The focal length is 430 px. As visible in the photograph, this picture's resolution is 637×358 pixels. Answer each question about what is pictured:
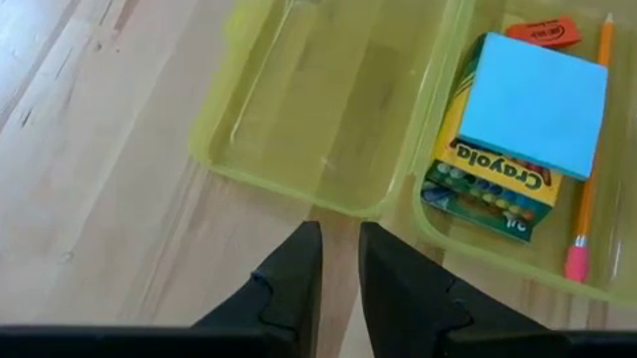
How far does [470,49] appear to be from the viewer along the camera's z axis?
0.297 m

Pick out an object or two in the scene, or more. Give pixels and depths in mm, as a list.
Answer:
- orange pencil (587,208): 272 mm
- crayon box (490,185): 256 mm
- red eraser (543,31): 306 mm

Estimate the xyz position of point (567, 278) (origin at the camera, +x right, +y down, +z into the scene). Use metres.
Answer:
(0.150, 0.060, 0.262)

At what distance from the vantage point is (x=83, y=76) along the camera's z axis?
30.6cm

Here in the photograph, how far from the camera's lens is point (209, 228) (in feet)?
0.901

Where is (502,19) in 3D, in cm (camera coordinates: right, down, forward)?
(13.6, -11.9, 32.0)

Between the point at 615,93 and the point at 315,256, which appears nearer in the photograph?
the point at 315,256

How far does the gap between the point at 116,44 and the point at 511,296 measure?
0.321 metres

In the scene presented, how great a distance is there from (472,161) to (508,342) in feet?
0.733

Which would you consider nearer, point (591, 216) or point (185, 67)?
point (591, 216)

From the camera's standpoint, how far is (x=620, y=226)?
0.275 m

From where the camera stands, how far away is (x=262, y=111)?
0.298 metres

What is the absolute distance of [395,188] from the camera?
0.282 meters

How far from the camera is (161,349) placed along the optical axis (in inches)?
1.35

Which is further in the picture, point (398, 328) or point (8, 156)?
point (8, 156)

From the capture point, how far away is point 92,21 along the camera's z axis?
31.9 centimetres

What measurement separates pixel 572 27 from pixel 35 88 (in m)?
0.390
